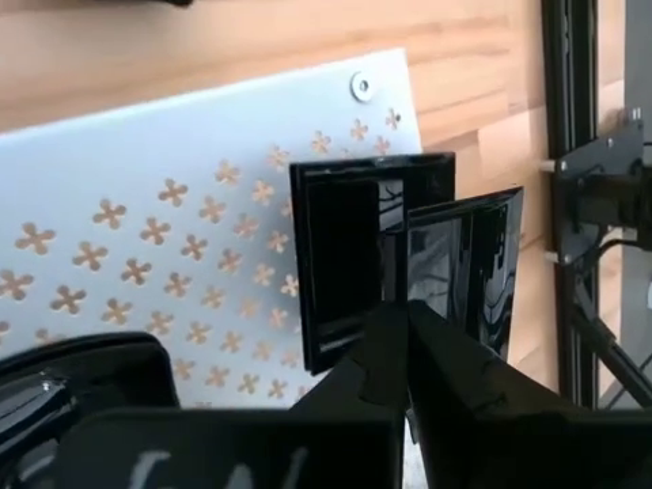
depth from camera for the square plate seen at 342,258
Answer: Approximately 13.4 cm.
Estimate how far from the lens the point at 291,139 is.
Answer: Approximately 13.6 cm.
How far is the square plate seen at 342,258 away from the point at 351,370?
Answer: Approximately 6.7 cm.
I want to know how far the point at 272,273 is from the camera.
Answer: Approximately 14.0 cm.
